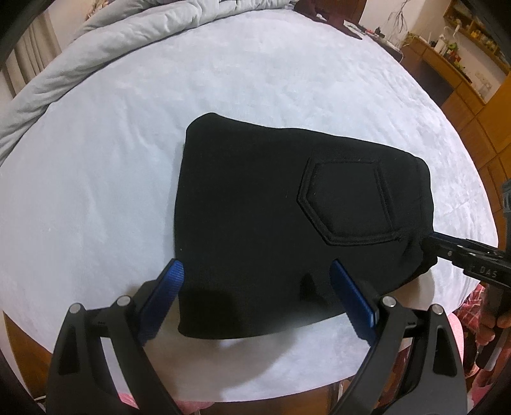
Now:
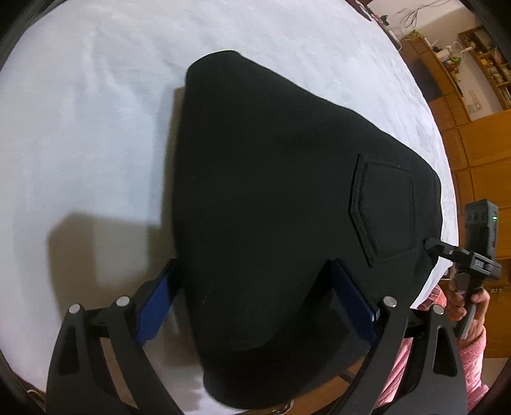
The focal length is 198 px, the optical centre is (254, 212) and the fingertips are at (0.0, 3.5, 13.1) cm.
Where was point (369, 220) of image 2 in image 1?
[321, 206]
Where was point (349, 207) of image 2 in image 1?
[297, 197]
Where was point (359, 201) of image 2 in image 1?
[308, 192]
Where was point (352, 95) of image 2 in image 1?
[333, 117]
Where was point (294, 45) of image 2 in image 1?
[275, 89]
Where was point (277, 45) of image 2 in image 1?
[259, 93]
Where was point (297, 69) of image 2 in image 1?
[276, 109]
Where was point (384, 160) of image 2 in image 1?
[338, 158]
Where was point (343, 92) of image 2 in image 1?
[324, 117]
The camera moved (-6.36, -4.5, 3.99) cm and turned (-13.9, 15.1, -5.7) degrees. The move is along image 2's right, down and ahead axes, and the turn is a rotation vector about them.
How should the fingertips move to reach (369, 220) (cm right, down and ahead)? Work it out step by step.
Same point in image 1: (321, 206)
Lens distortion: too large to triangulate
Estimated depth: about 14.2 cm
Right of the camera: about 9.4 cm
Down from the camera: about 0.6 cm
Offset = (right, down, depth) - fingertips = (9.4, 0.6, 14.2) - (0.0, 3.5, 13.1) = (9.4, -2.9, 1.1) cm
Between the fingers? no
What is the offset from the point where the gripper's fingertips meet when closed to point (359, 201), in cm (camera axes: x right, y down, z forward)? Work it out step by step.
Same point in image 1: (308, 192)
Lens distortion: too large to triangulate
Estimated depth: about 14.1 cm
Right of the camera: about 8.3 cm
Down from the camera: about -0.9 cm
Offset = (right, down, depth) - fingertips = (8.3, -0.9, 14.1) - (0.0, 3.5, 13.1) = (8.3, -4.4, 1.0) cm
Between the fingers? no
